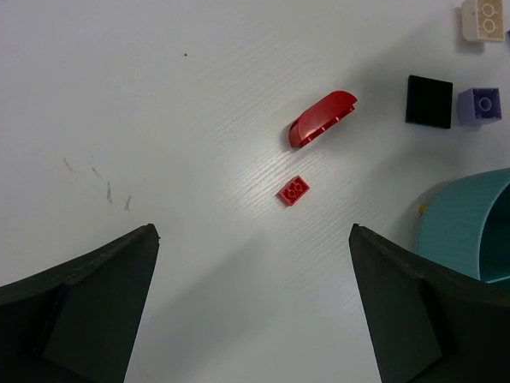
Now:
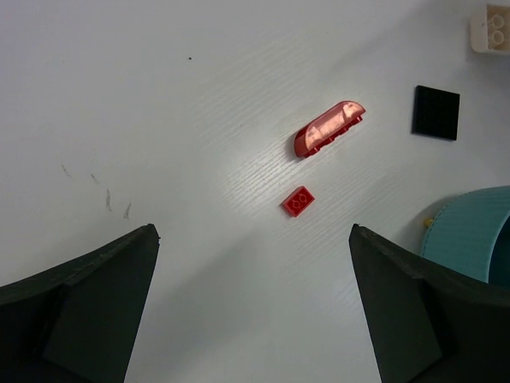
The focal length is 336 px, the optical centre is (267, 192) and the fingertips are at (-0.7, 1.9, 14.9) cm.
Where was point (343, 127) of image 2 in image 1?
[335, 116]
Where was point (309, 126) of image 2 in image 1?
[302, 116]
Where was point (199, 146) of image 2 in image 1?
[196, 140]
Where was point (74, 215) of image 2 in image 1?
[77, 208]
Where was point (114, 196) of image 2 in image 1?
[114, 189]
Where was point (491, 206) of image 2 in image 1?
[480, 191]
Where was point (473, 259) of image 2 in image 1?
[464, 244]
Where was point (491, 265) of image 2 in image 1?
[481, 248]
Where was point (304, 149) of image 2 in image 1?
[298, 139]
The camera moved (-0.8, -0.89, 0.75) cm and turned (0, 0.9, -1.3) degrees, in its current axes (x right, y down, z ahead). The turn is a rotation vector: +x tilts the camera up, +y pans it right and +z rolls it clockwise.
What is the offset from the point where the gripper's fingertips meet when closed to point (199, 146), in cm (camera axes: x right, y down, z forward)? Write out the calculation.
Same point in image 1: (196, 140)
Lens distortion: small
Without the rotation = (196, 140) rotated by (0, -0.9, 1.3) degrees = (192, 138)
Parallax in y = 138 - 146 = -8 px, too small to triangulate
Depth by eye ≈ 28.5 cm
Right of the camera = (x - centre x) · depth / focal length = (199 - 267) · 28.5 / 336 = -5.8 cm
Down from the camera = (y - centre y) · depth / focal length = (146 - 192) · 28.5 / 336 = -3.9 cm
From the fingertips = (right, down, depth) - fingertips = (-5.8, -3.9, 28.5) - (-0.7, 1.9, 14.9) = (-5.1, -5.8, 13.6) cm
Would the fingertips close on that exact spot? no
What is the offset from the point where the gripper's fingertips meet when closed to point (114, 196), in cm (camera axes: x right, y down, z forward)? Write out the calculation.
Same point in image 1: (114, 189)
Lens distortion: small
Without the rotation = (114, 189) rotated by (0, -0.9, 1.3) degrees = (108, 185)
Parallax in y = 185 - 196 = -11 px
Pixels from centre = 185 - 192 = -7 px
Depth = (focal length · move down - pixels from centre · move ahead) / parallax = (336 · (-0.89) - (-7) · 0.75) / (-11) = (-299.04 - (-5.25)) / (-11) = -293.79 / (-11) = 26.7 cm
Right of the camera = (x - centre x) · depth / focal length = (114 - 267) · 26.7 / 336 = -12.2 cm
Down from the camera = (y - centre y) · depth / focal length = (196 - 192) · 26.7 / 336 = 0.3 cm
From the fingertips = (right, down, depth) - fingertips = (-12.2, 0.3, 26.7) - (-0.7, 1.9, 14.9) = (-11.5, -1.6, 11.8) cm
Would the fingertips close on that exact spot? no
